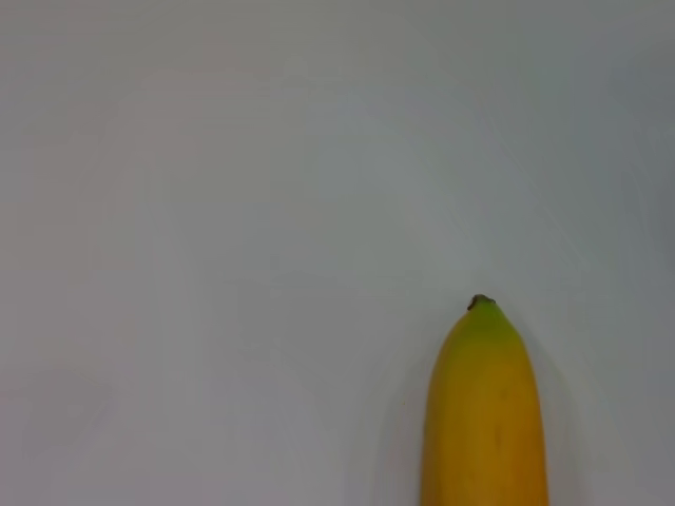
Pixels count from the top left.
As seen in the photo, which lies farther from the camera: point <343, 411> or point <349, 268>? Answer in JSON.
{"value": "point <349, 268>"}
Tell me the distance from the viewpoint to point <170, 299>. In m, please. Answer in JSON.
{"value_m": 0.278}
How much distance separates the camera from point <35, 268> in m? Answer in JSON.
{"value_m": 0.298}
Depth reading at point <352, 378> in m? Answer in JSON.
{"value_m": 0.247}
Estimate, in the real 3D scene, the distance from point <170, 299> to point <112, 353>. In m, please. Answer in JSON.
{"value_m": 0.032}
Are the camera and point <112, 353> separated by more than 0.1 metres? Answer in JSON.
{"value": true}
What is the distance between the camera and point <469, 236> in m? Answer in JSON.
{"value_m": 0.282}
